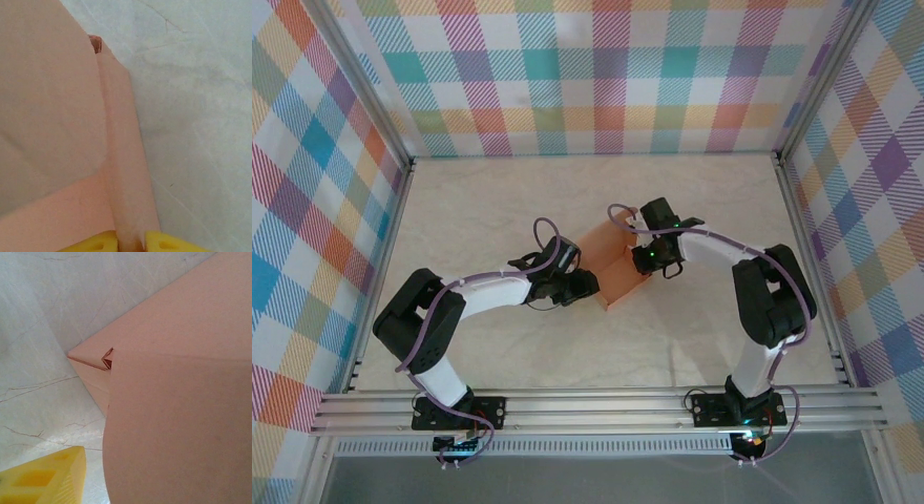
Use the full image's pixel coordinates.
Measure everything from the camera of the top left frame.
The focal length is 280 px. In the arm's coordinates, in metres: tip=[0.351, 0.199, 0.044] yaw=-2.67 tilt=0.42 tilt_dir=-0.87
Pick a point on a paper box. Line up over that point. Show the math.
Paper box: pixel (124, 174)
Where the gripper would land: (132, 245)
Error right in the picture ≈ -0.002 m
Error up in the picture ≈ 0.024 m
Picture right, in the arm's axes = (cos(yaw), sin(yaw)) = (cos(-2.67), sin(-2.67)) = (-0.891, -0.454)
Picture up, in the arm's axes = (-sin(yaw), cos(yaw)) = (0.454, -0.891)
Move = error right × picture right + error up × picture up = -0.002 × (-0.891, -0.454) + 0.024 × (0.454, -0.891) = (0.013, -0.020) m
Goal = tip + move = (0.351, 0.199) + (0.013, -0.020) = (0.364, 0.179) m
Length of the move = √(0.013² + (-0.020)²) = 0.024 m
Lined up already (within 0.02 m)? 0.024 ≥ 0.02, so no
